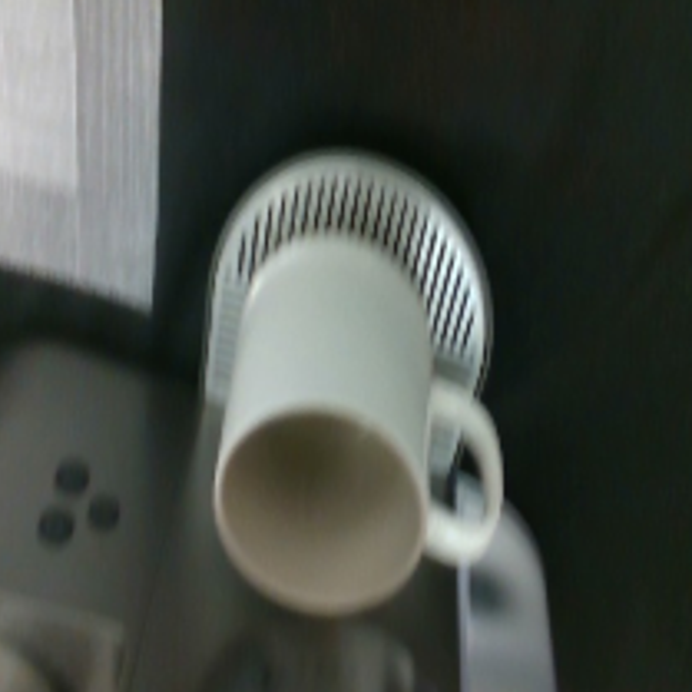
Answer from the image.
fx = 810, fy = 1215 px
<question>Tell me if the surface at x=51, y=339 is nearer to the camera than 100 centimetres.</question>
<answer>Yes</answer>
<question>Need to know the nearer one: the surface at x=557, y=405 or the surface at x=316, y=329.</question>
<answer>The surface at x=316, y=329</answer>
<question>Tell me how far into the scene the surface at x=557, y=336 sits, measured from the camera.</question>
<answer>44 centimetres</answer>
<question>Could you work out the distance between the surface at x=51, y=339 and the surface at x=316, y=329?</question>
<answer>18 centimetres</answer>
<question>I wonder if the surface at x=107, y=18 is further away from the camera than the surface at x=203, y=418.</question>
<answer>No</answer>
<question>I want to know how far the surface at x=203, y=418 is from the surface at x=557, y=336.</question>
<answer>20 centimetres</answer>
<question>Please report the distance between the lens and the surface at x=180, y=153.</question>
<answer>42 centimetres</answer>
